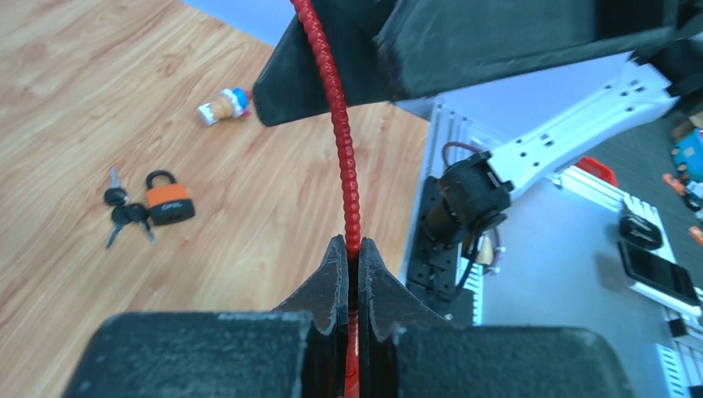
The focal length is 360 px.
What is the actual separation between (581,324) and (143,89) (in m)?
0.740

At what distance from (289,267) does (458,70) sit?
0.394 m

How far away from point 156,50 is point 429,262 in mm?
523

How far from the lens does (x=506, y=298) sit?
1.729 feet

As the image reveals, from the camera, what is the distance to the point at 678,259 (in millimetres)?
2204

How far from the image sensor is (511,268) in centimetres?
56.3

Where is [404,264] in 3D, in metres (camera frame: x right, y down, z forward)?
(0.064, 0.087, 0.498)

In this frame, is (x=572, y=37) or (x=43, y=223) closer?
(x=572, y=37)

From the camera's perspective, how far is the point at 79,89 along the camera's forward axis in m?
0.464

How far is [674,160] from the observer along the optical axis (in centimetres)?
300.0

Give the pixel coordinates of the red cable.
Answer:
(341, 158)

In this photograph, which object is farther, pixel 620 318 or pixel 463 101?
pixel 463 101

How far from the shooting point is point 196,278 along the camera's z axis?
39.1 cm

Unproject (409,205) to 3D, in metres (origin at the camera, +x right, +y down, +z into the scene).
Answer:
(0.080, 0.005, 0.560)

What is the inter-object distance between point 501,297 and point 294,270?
1.011 ft

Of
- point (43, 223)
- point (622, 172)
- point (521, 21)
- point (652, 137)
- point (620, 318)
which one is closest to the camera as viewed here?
point (521, 21)

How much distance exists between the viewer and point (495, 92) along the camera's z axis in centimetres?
69.7

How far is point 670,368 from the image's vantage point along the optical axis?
22.30 inches
